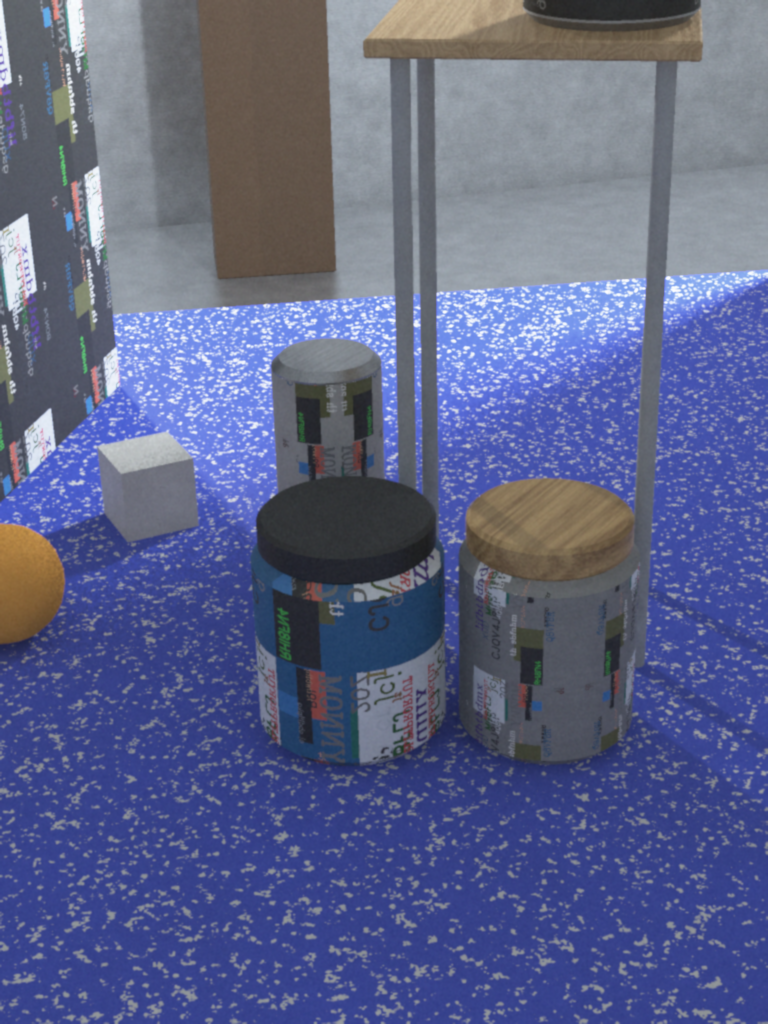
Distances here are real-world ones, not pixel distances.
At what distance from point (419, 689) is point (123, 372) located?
502 millimetres

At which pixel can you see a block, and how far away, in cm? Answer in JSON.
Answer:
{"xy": [148, 486], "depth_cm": 90.9}

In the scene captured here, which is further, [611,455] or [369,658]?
[611,455]

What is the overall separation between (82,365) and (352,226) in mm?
2961

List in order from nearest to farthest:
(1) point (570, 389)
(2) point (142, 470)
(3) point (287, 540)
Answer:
(3) point (287, 540)
(2) point (142, 470)
(1) point (570, 389)

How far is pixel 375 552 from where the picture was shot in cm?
67.8

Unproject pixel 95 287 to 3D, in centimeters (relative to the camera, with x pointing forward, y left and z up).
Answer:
(106.8, 18.4, 14.3)

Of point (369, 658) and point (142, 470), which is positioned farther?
point (142, 470)

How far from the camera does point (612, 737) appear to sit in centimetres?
72.1

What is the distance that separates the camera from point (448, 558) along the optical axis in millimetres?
892

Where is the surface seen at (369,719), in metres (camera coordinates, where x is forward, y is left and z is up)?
(0.707, 0.006, -0.088)

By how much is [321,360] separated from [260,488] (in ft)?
0.66

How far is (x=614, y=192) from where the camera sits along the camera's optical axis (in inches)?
164.15

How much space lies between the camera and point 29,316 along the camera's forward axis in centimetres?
97.9

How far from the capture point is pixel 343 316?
1.24 m

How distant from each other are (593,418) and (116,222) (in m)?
3.06

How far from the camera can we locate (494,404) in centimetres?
108.0

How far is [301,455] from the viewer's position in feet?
2.60
